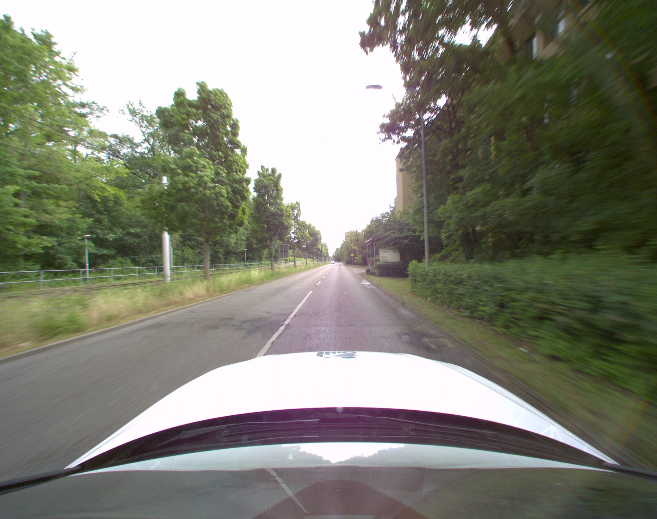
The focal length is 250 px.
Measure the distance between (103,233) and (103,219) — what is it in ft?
4.99

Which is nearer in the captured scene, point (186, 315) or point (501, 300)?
point (501, 300)

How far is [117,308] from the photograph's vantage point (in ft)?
22.6

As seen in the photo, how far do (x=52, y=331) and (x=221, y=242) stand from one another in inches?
1463

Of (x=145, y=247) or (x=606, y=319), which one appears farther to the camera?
(x=145, y=247)

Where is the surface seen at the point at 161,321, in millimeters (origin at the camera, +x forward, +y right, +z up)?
(6492, -4543, -1668)

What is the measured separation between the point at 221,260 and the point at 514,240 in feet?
145

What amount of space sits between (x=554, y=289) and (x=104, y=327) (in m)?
8.82

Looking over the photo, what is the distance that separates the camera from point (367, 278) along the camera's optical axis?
62.0ft

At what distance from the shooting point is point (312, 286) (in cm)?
1493

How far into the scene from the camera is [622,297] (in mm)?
2579

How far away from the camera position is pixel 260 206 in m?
23.8

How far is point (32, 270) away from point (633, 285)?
28848 mm

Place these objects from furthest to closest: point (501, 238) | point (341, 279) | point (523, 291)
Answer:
1. point (341, 279)
2. point (501, 238)
3. point (523, 291)

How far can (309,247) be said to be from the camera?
50512 millimetres

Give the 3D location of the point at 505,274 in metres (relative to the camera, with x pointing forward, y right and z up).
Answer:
(4.45, 3.12, -0.30)

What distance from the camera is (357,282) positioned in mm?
17061

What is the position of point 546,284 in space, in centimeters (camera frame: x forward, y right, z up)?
(347, 301, -37)

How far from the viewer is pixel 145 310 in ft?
24.4

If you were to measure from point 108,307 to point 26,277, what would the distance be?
61.9ft

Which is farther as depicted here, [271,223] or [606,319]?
[271,223]

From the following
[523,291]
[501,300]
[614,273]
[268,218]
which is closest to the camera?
[614,273]

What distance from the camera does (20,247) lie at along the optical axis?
618 inches
